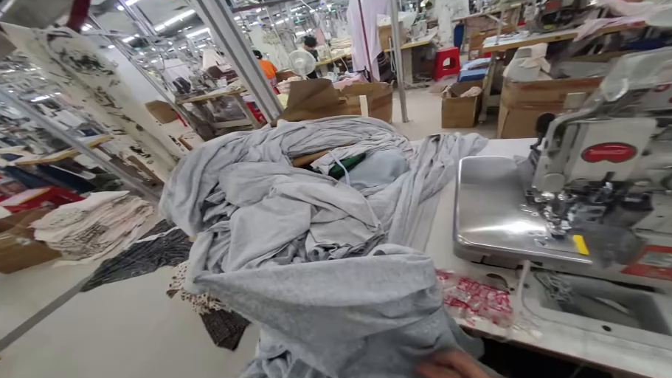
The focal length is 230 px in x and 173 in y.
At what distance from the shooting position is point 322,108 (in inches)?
27.59

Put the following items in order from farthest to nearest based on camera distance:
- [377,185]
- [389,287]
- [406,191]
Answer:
[377,185] → [406,191] → [389,287]

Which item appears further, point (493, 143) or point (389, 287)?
point (493, 143)

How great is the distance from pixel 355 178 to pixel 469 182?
0.797 feet

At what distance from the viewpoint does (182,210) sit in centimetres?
50.5

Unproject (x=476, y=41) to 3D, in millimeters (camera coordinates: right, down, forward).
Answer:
(1579, -2186, 2449)

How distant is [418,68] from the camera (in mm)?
3500

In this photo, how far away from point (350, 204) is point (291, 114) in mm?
444

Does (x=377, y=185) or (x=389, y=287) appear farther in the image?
(x=377, y=185)

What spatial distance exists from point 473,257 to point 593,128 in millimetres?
240

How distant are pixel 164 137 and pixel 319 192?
1.296 feet

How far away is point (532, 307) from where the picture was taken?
0.964 ft

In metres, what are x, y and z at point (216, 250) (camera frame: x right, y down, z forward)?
(-0.233, 0.158, 0.466)

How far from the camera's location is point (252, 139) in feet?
1.916

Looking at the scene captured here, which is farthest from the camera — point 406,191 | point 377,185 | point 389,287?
point 377,185

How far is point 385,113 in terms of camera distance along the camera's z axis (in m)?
2.047

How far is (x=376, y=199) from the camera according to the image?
45.6 cm

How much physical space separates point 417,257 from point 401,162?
0.318m

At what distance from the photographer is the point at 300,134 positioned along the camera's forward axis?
0.586m

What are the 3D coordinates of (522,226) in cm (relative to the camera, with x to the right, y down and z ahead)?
(21.7, 5.6, 27.3)

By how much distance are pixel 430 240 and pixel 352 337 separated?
211mm

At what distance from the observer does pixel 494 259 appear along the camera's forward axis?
322 mm
